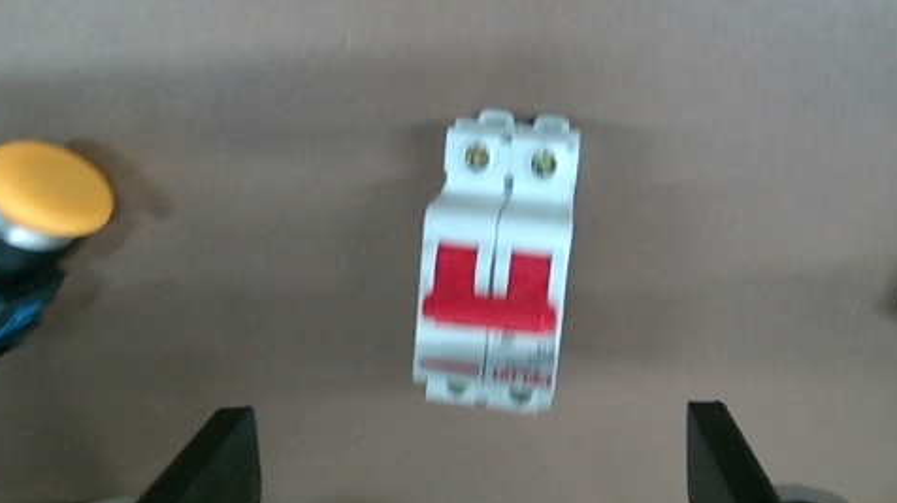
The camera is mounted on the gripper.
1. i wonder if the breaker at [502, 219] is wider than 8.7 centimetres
no
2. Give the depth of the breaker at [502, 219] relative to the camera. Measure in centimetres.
18.5
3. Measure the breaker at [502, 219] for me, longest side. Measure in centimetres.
8.8
